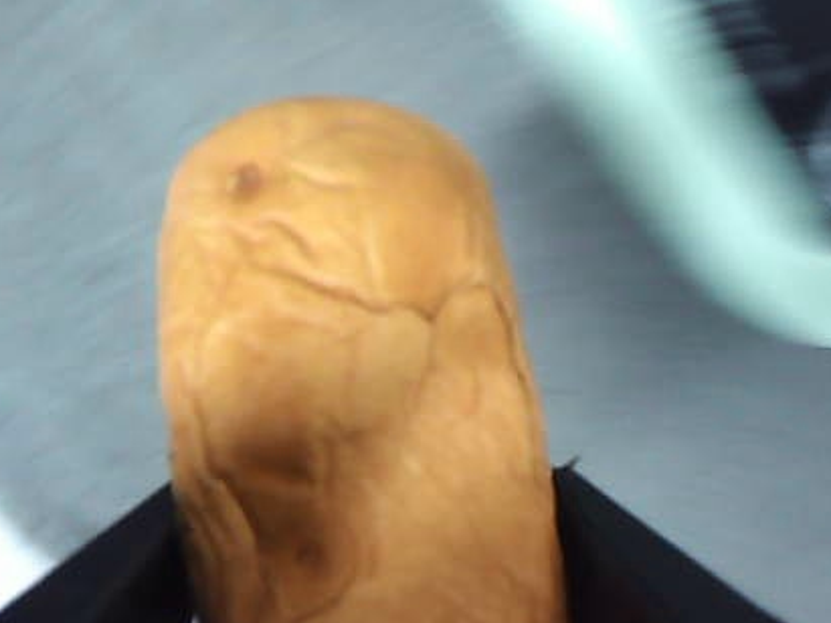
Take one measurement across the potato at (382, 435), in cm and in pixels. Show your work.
Physical size ≈ 4.4 cm
Opposite edges: (171, 458), (541, 418)
Size in the image = √((541 - 171)² + (458 - 418)²) = 372 px
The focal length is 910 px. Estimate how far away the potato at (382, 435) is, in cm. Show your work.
Depth = focal length × physical size / size in the image = 910 × 4.4 / 372 = 10.8 cm
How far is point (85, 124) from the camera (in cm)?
26.2
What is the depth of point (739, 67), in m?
0.199
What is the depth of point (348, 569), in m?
0.097
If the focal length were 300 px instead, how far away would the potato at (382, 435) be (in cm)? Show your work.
Depth = focal length × physical size / size in the image = 300 × 4.4 / 372 = 3.5 cm
